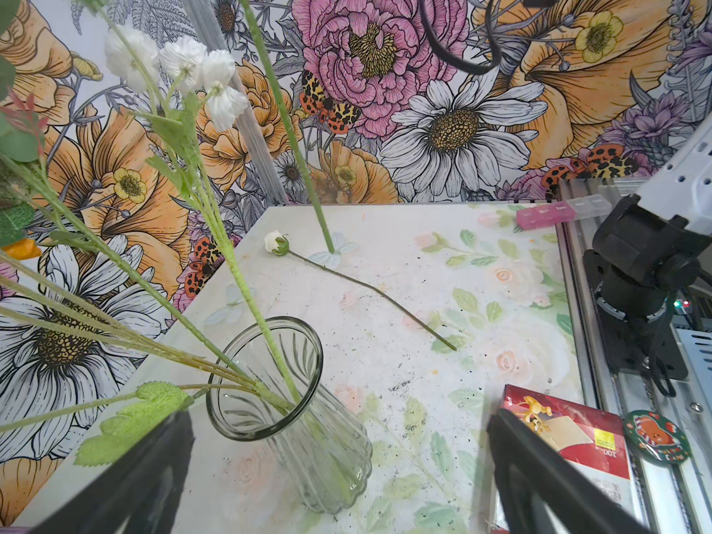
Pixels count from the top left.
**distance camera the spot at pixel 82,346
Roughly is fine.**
20 inches

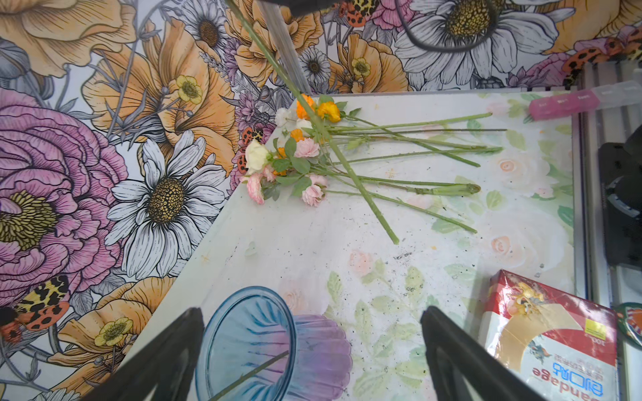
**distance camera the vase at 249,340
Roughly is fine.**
9 inches

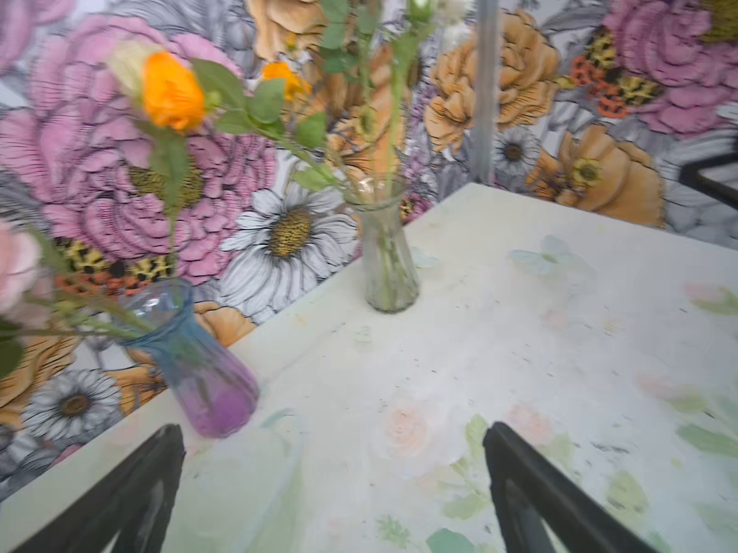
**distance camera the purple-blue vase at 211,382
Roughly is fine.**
16 inches

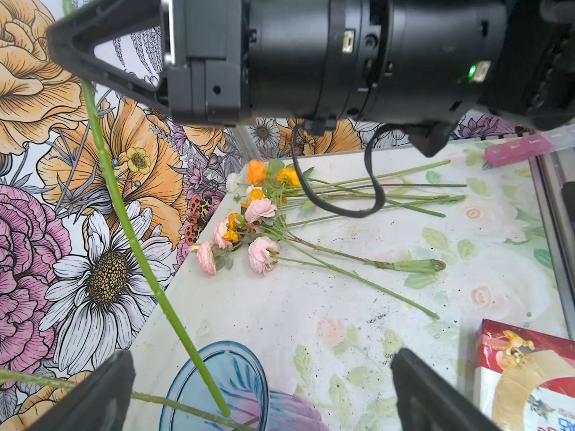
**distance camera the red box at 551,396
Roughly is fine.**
12 inches

